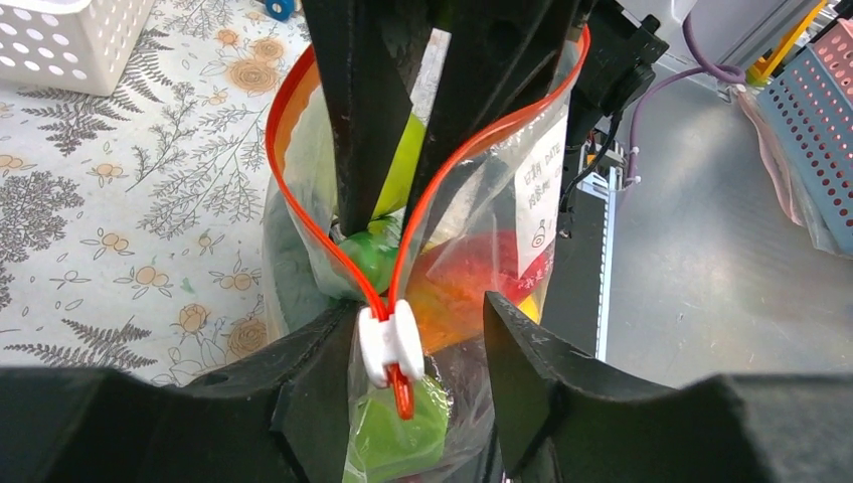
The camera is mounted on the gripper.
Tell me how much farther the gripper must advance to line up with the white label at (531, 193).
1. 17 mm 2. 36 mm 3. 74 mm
1
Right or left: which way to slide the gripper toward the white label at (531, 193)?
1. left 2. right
2
